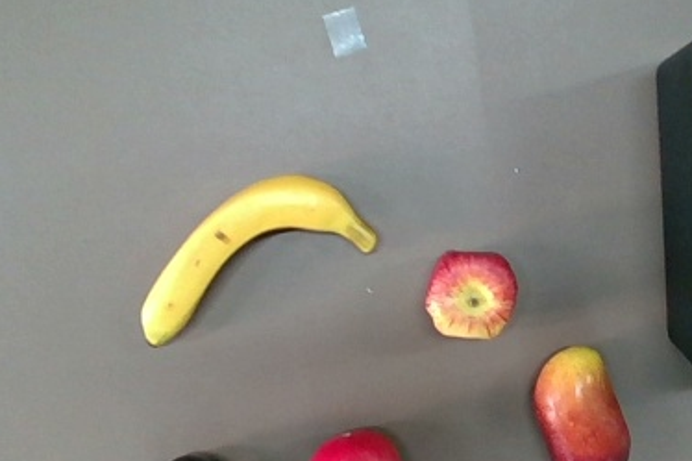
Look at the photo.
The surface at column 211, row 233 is 0.035 m above the work surface.
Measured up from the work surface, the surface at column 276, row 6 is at 0.000 m.
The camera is 0.551 m above the work surface.
